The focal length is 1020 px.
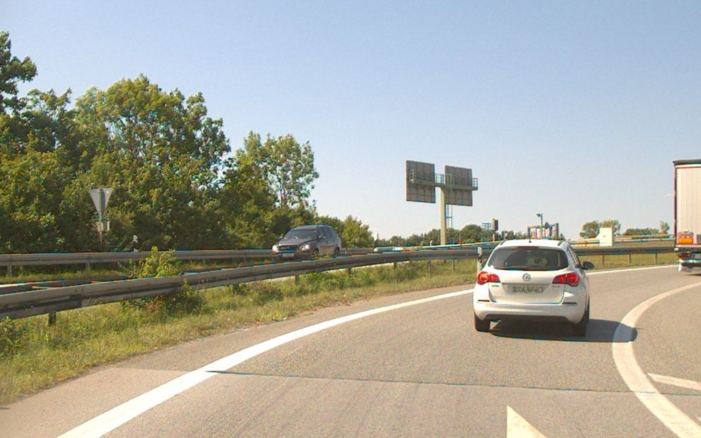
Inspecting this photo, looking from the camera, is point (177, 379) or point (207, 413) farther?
point (177, 379)

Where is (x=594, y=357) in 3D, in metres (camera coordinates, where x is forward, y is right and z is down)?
(13.39, 3.19, 1.73)

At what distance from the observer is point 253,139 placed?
2413 inches

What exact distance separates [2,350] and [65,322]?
2.93m

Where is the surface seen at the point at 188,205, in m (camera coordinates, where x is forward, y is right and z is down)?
(44.30, -7.08, -0.58)

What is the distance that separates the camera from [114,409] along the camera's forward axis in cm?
850

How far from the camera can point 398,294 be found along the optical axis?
25399mm

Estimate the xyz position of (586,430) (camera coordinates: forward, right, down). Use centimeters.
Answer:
(832, 192, 164)

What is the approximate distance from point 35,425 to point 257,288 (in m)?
14.5

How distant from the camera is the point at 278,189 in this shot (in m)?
63.5

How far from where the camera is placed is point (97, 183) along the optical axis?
39999 millimetres

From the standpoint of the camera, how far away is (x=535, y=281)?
50.3ft

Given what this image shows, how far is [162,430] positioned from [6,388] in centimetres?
220

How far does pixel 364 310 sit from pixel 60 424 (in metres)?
12.4

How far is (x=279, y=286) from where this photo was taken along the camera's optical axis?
24.0m

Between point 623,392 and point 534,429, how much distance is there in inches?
101

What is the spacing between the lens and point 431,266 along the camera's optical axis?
36.2m

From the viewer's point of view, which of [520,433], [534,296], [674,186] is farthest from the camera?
[674,186]

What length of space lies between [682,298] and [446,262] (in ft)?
43.0

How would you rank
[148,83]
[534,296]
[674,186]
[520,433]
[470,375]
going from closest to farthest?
1. [520,433]
2. [470,375]
3. [534,296]
4. [674,186]
5. [148,83]

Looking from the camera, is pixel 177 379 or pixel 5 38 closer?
pixel 177 379

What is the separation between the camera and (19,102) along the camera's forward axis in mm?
45109
